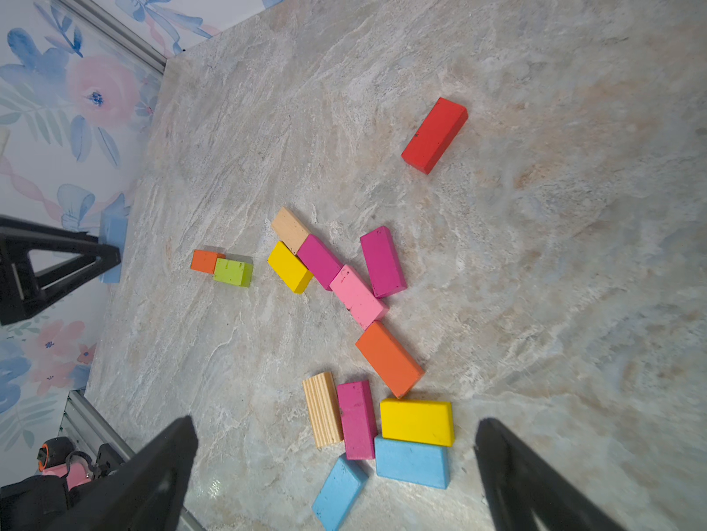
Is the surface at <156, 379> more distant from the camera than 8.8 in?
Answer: Yes.
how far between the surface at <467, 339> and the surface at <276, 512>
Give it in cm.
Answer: About 26.5 cm.
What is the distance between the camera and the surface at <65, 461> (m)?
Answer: About 0.534 m.
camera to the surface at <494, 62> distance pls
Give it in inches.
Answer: About 11.4 in.
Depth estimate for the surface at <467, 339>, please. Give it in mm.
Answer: About 256 mm.
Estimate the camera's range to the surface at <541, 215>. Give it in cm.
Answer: About 24.8 cm.
